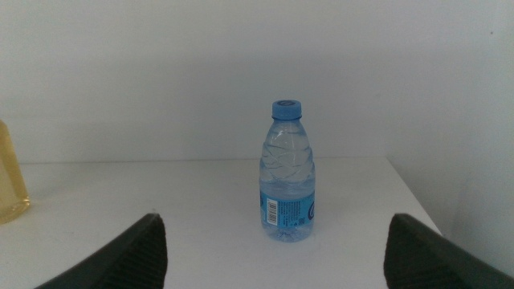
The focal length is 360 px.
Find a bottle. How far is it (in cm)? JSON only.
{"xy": [287, 172], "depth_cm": 39.3}
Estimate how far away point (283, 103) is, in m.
0.39
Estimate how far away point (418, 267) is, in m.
0.10
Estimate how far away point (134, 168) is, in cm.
62.8
